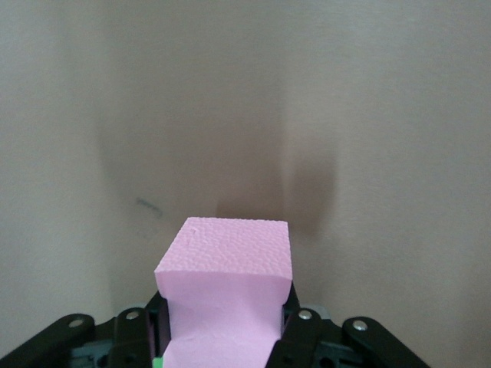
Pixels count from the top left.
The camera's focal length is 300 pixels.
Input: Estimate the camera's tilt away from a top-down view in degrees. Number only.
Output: 13
